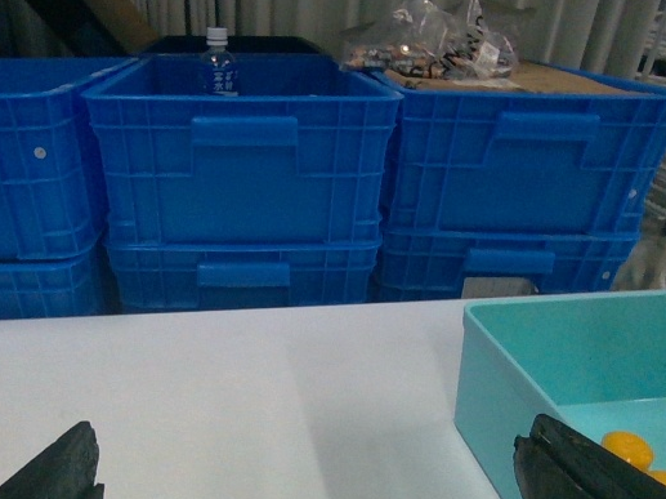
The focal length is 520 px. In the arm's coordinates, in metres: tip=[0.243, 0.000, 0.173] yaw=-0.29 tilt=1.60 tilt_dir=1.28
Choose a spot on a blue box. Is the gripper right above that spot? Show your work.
Blue box: pixel (485, 390)
Spot straight below the gripper: below the image
Offset right in the image: about 0.138 m
Offset up in the image: about 0.199 m
Image right, in the arm's axes = (cos(yaw), sin(yaw)) = (cos(-0.29), sin(-0.29)) = (0.958, -0.286)
Image up, in the arm's axes = (-sin(yaw), cos(yaw)) = (0.286, 0.958)
Move = offset right * image right + offset up * image up = 0.138 * (0.958, -0.286) + 0.199 * (0.286, 0.958) = (0.189, 0.151) m
New position = tip + move = (0.243, 0.000) + (0.189, 0.151) = (0.432, 0.151) m
Length of the move = sqrt(0.189^2 + 0.151^2) = 0.242 m
Lined up (within 0.02 m)? 0.242 >= 0.02, so no
